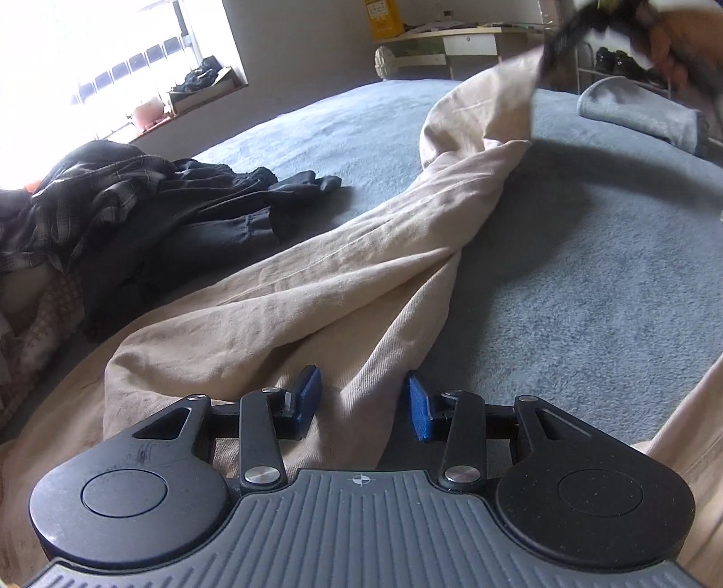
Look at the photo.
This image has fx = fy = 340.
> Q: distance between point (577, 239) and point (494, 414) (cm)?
18.5
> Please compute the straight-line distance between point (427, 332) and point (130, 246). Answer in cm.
26.6
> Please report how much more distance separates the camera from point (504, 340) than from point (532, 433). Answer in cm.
9.5
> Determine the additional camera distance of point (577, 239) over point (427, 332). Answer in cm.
5.1
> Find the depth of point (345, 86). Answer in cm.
153.1
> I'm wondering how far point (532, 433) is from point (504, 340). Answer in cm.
10.1
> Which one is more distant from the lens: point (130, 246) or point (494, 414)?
point (130, 246)
